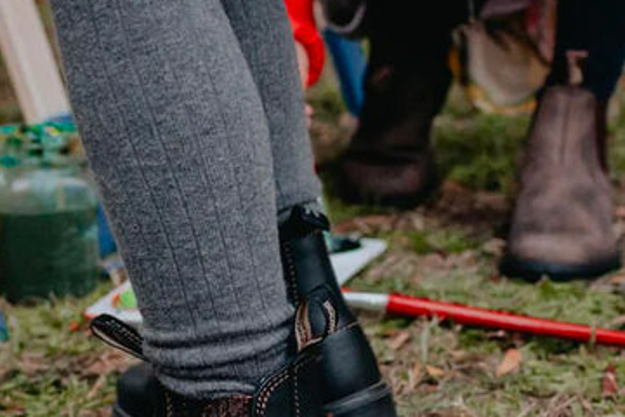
- camera to pixel column 91, row 21 distance pls
[feet] A rough figure will do. Don't use digits.
- three feet
- Say the depth of the brown suede chelsea boot at column 563, row 193. [feet] A rough figure will do. Don't use digits.
- five feet
- From the camera, how far is pixel column 78, row 245, in feet? A rough figure will do. Don't use digits.
- five feet
- Could you check if pixel column 570, row 183 is closer to the camera than 3 feet?
- no
- How far back from the lens is pixel column 382, row 311, in feet? A rough figure will do. Don't use digits.
- five feet
- I'd like to know the distance between pixel column 91, row 21 and pixel column 570, row 183. [feet] A rough figure will do. Don't use digits.
- two feet
